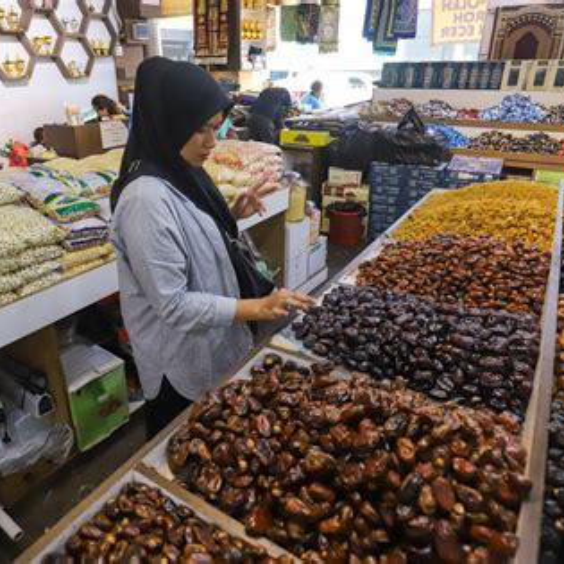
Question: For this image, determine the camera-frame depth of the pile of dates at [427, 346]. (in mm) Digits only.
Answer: 1473

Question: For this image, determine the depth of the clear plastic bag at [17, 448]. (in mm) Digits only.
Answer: 2156

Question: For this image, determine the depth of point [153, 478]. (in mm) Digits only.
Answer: 1203

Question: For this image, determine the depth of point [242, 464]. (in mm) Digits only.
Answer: 1174

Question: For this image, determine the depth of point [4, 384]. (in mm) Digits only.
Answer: 2339

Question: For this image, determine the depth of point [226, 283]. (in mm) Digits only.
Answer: 1662

